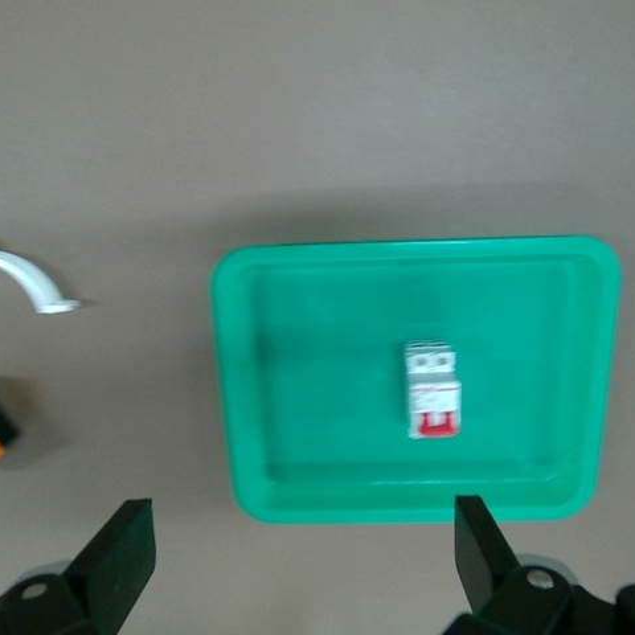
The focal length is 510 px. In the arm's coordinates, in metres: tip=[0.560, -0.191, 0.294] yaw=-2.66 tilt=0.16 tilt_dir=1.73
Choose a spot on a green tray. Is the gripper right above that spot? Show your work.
Green tray: at (315, 320)
Spot straight below the gripper: (339, 297)
Gap right in the image ~ -0.021 m
Gap up in the image ~ -0.021 m
Image right, in the arm's axes = (cos(yaw), sin(yaw)) = (cos(-2.66), sin(-2.66)) = (-0.886, -0.463)
Image up, in the arm's axes = (-sin(yaw), cos(yaw)) = (0.463, -0.886)
Move = gap right * image right + gap up * image up = -0.021 * (-0.886, -0.463) + (-0.021) * (0.463, -0.886) = (0.009, 0.028) m
Goal = tip + move = (0.560, -0.191) + (0.009, 0.028) = (0.569, -0.163) m
Length of the move = sqrt(0.009**2 + 0.028**2) = 0.029 m
Lined up (within 0.02 m)? 0.029 >= 0.02, so no
